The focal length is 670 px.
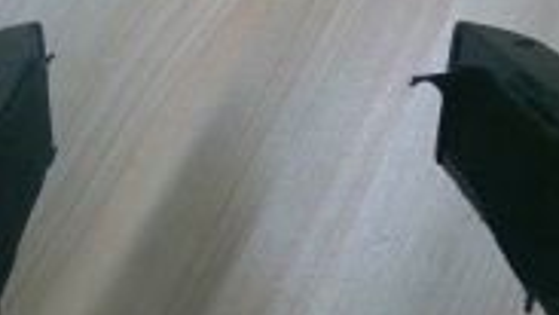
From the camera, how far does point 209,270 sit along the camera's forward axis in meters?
0.154

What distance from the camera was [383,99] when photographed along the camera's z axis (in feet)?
0.556

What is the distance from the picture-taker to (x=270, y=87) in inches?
6.41

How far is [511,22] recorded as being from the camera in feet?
0.592

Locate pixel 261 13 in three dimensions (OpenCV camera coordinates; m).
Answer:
(-0.005, -0.036, 0.165)

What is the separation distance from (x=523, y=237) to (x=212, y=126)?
8.3 centimetres

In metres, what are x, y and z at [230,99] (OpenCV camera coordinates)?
(-0.012, -0.014, 0.160)

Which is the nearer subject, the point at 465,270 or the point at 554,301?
the point at 554,301

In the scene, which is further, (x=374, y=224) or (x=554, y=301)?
(x=374, y=224)

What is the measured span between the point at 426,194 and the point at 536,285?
0.079 meters

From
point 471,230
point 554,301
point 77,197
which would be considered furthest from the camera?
point 471,230

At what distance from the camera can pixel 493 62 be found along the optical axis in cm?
9.8

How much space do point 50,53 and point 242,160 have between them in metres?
0.052

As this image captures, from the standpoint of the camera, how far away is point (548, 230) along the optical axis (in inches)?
3.42

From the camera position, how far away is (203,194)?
0.511ft

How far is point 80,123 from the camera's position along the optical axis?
0.151 meters

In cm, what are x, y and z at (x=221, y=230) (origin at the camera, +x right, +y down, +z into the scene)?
(-1.4, 1.7, 15.6)

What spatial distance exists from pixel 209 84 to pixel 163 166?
0.075 ft

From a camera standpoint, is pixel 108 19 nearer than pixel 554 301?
No

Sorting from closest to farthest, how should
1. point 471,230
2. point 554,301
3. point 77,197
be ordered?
point 554,301 < point 77,197 < point 471,230

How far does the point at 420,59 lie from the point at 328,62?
0.081ft

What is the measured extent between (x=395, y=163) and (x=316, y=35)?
3.7cm

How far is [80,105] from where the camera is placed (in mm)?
151
